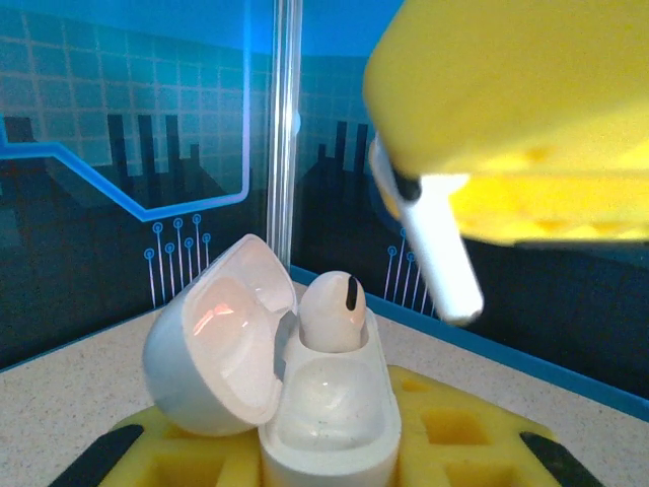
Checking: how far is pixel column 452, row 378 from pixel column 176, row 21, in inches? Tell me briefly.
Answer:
Straight line: 24.7 inches.
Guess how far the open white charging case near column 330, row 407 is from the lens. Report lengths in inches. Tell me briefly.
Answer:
I'd say 2.4 inches.
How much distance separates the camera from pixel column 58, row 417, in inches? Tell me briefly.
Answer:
Roughly 16.2 inches.
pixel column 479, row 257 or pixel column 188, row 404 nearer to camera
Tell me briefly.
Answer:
The nearer one is pixel column 188, row 404.
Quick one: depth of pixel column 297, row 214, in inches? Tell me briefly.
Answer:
Roughly 32.1 inches.
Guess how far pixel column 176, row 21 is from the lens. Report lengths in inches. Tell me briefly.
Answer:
The camera is 22.1 inches from pixel column 176, row 21.
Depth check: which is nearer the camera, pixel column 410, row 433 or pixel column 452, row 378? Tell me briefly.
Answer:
It's pixel column 410, row 433.
